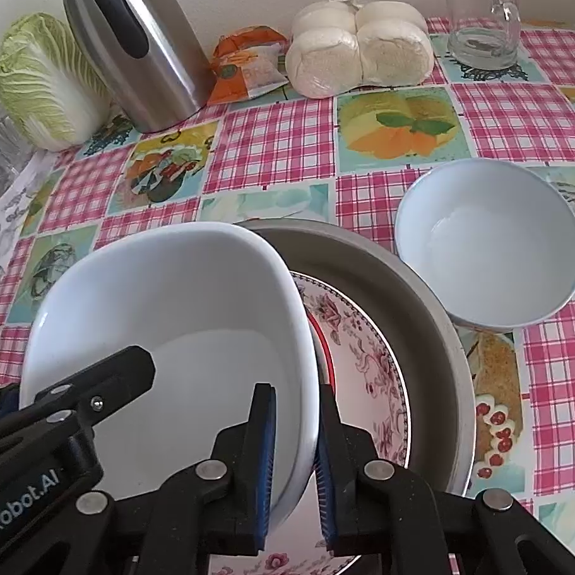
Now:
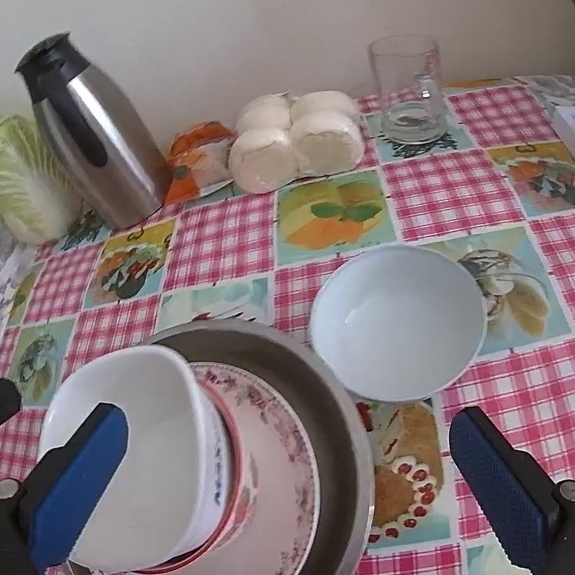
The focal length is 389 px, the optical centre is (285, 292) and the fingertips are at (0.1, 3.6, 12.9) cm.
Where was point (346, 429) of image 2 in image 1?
[446, 354]
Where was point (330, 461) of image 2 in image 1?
[423, 393]
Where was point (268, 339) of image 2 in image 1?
[345, 242]
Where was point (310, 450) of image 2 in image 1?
[401, 378]
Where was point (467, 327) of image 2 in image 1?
[564, 256]
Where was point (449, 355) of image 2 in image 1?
[544, 285]
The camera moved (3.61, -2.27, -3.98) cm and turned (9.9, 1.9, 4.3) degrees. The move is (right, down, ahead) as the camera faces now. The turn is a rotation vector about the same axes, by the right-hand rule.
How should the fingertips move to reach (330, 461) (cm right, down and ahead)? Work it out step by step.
In image 1: (423, 393)
Lens distortion: significant, but it mostly cancels in the depth
Corrected for the turn = (423, 393) rotated by (-9.9, -1.9, -4.3) degrees = (427, 456)
Parallax in x = 427 - 330 = 97 px
Pixels from centre = 427 - 285 = 142 px
Depth = (focal length × move right - pixels from centre × move ahead) / parallax = (389 × 3.61 - 142 × (-3.98)) / 97 = (1404.29 - (-565.16)) / 97 = 1969.45 / 97 = 20.3 cm
Right of the camera ≈ 2.5 cm
Down from the camera ≈ 9.4 cm
From the fingertips = (right, down, depth) - fingertips = (2.5, 9.4, 20.3) - (0.1, 3.6, 12.9) = (2.4, 5.8, 7.4) cm
Would the fingertips close on that exact spot? no
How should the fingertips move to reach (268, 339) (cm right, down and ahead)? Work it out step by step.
In image 1: (345, 242)
Lens distortion: small
Corrected for the turn = (345, 242) rotated by (-9.9, -1.9, -4.3) degrees = (330, 306)
Parallax in x = 330 - 268 = 62 px
Pixels from centre = 330 - 285 = 45 px
Depth = (focal length × move right - pixels from centre × move ahead) / parallax = (389 × 3.61 - 45 × (-3.98)) / 62 = (1404.29 - (-179.1)) / 62 = 1583.39 / 62 = 25.5 cm
Right of the camera = (x - centre x) × depth / focal length = (268 - 285) × 25.5 / 389 = -1.1 cm
Down from the camera = (y - centre y) × depth / focal length = (339 - 292) × 25.5 / 389 = 3.1 cm
From the fingertips = (right, down, depth) - fingertips = (-1.1, 3.1, 25.5) - (0.1, 3.6, 12.9) = (-1.2, -0.5, 12.6) cm
Would the fingertips close on that exact spot? no
